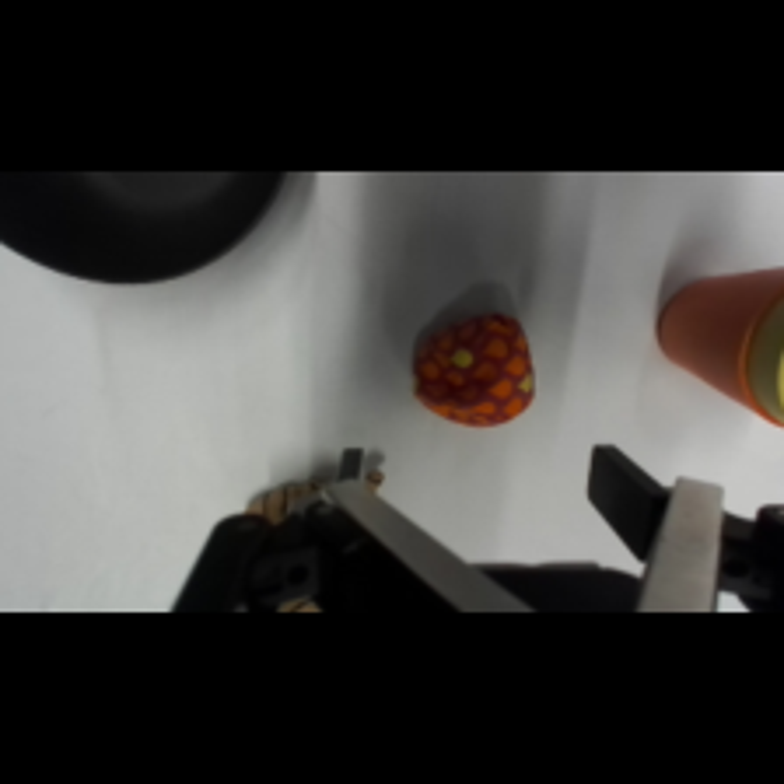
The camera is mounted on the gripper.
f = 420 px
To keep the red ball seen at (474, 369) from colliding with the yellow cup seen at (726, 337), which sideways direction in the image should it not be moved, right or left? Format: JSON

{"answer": "right"}

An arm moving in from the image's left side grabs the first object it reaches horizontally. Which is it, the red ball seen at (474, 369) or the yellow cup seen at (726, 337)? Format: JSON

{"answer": "the red ball"}

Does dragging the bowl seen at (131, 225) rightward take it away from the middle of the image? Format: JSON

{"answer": "no"}

